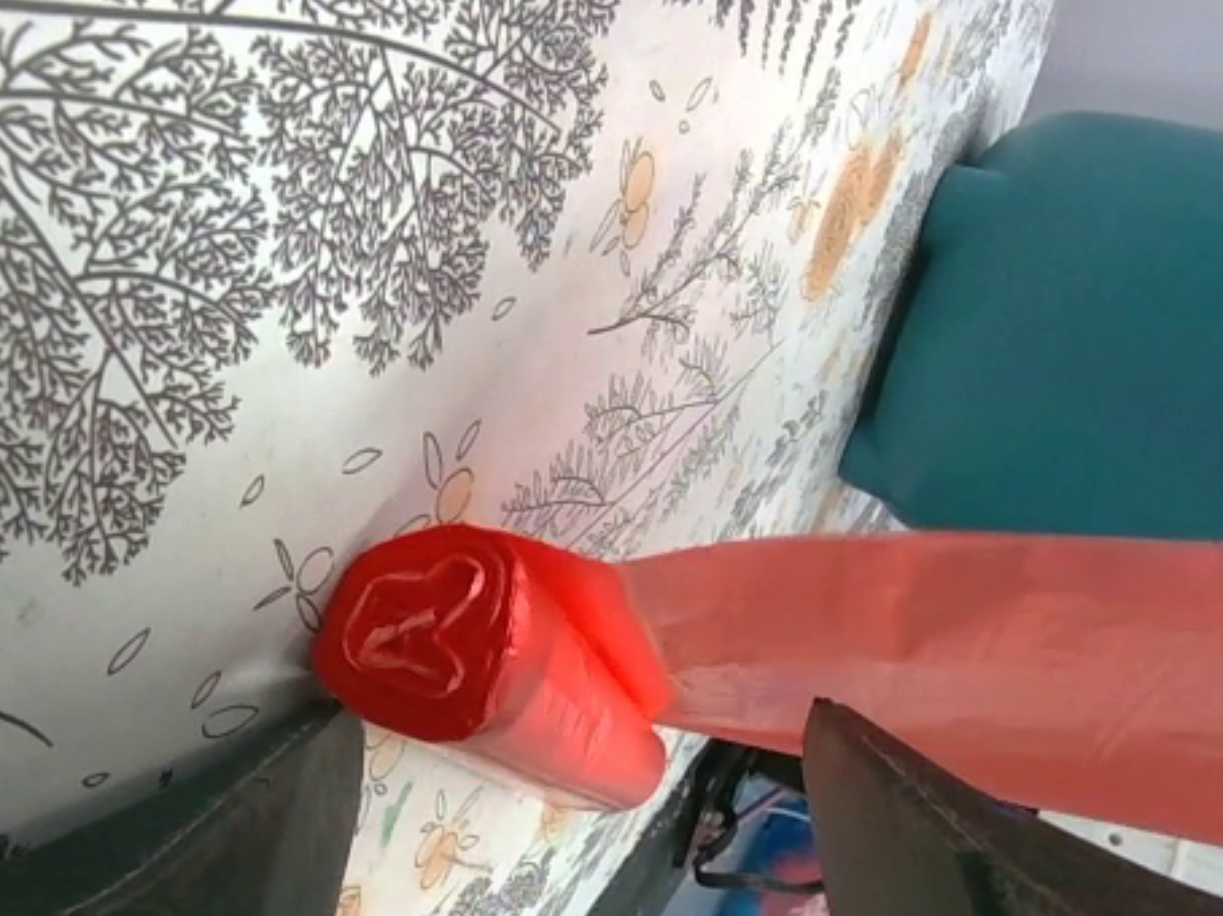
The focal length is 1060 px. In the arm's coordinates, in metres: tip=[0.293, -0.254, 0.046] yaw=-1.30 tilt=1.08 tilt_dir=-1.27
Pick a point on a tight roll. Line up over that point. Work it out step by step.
Tight roll: pixel (470, 653)
Going straight down, the gripper lands at: (556, 712)
Offset right in the image ≈ -0.010 m
Offset up in the image ≈ 0.021 m
Image right, in the arm's axes = (cos(yaw), sin(yaw)) = (cos(-1.30), sin(-1.30)) = (0.267, -0.964)
Image up, in the arm's axes = (-sin(yaw), cos(yaw)) = (0.964, 0.267)
Move = offset right · image right + offset up · image up = -0.010 · (0.267, -0.964) + 0.021 · (0.964, 0.267) = (0.018, 0.015) m
New position = tip + move = (0.293, -0.254) + (0.018, 0.015) = (0.311, -0.239) m
Distance to move = √(0.018² + 0.015²) = 0.023 m
Lined up to begin with (within 0.02 m)? 0.023 ≥ 0.02, so no
